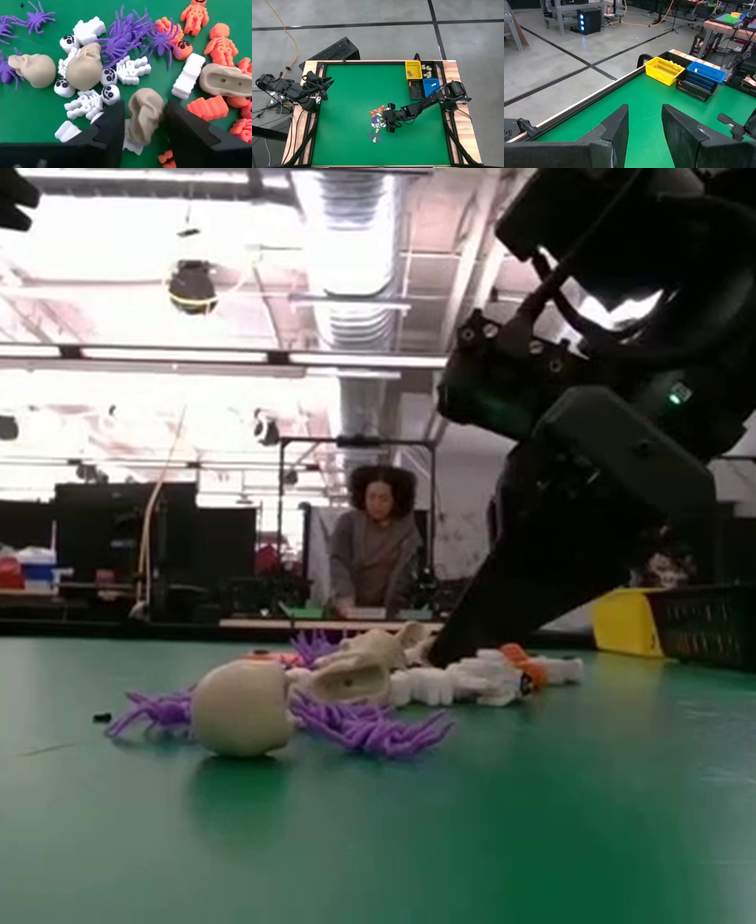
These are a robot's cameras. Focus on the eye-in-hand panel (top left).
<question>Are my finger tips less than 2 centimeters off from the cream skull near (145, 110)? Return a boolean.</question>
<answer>true</answer>
